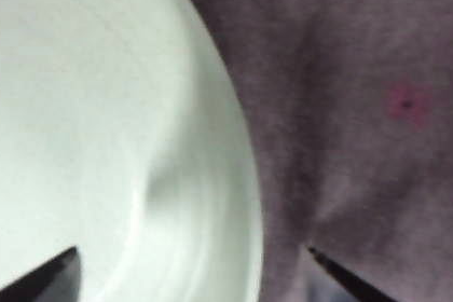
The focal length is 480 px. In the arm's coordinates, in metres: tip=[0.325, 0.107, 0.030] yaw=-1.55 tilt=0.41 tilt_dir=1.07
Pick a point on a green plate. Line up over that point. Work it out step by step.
Green plate: pixel (9, 124)
Going straight down, the gripper lands at: (216, 243)
Error right in the image ≈ -0.077 m
Error up in the image ≈ 0.032 m
Image right, in the arm's axes = (cos(yaw), sin(yaw)) = (cos(-1.55), sin(-1.55)) = (0.021, -1.000)
Image up, in the arm's axes = (-sin(yaw), cos(yaw)) = (1.000, 0.021)
Move = error right · image right + error up · image up = -0.077 · (0.021, -1.000) + 0.032 · (1.000, 0.021) = (0.030, 0.078) m
New position = tip + move = (0.325, 0.107) + (0.030, 0.078) = (0.355, 0.185) m
Length of the move = √(0.030² + 0.078²) = 0.084 m
Lined up before the move (within 0.02 m)? 0.084 ≥ 0.02, so no
